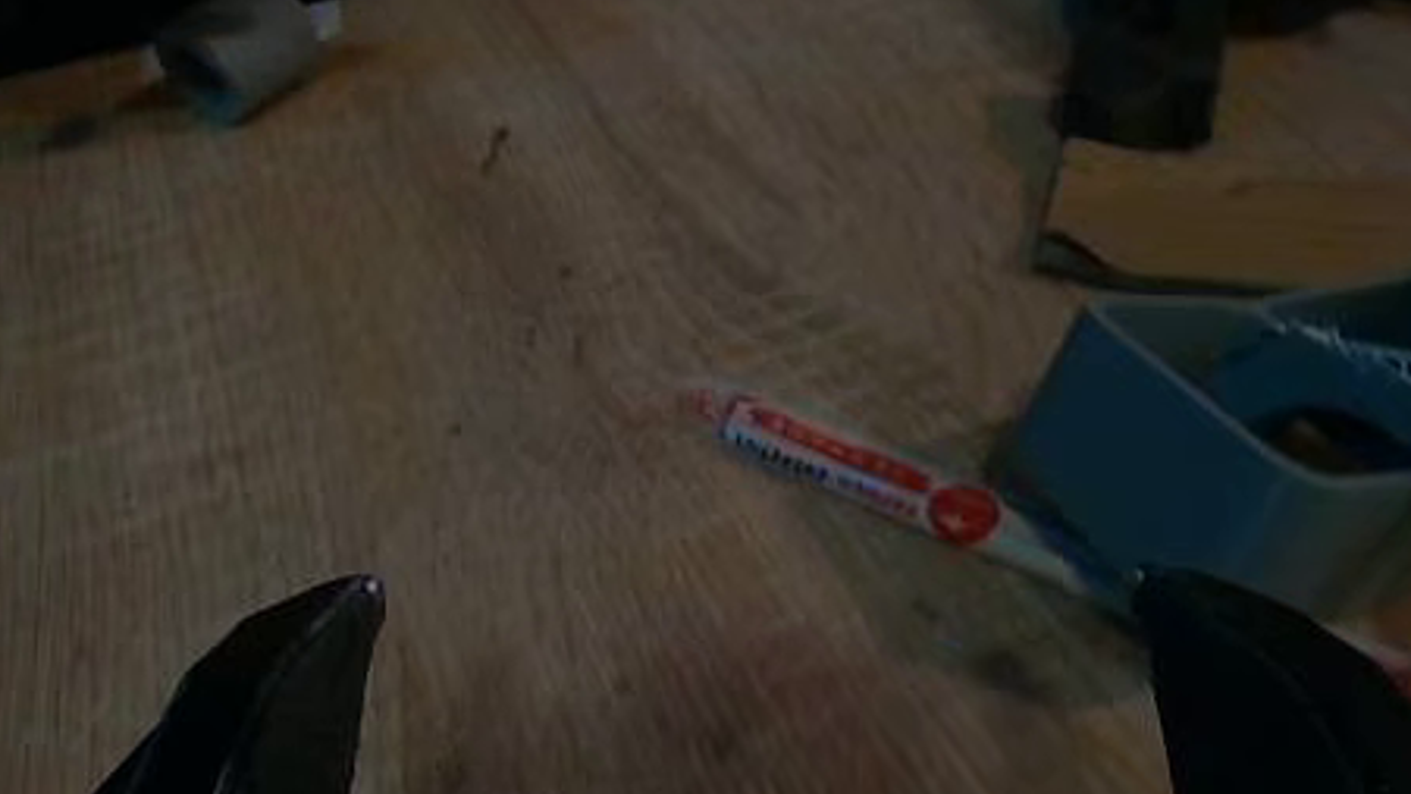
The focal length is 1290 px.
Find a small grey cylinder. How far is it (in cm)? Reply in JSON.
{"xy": [239, 45], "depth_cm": 32.1}
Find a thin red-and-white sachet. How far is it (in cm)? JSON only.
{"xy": [866, 462], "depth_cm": 21.2}
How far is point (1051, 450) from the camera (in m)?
0.190
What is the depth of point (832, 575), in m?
0.199
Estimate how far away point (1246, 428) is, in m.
0.180
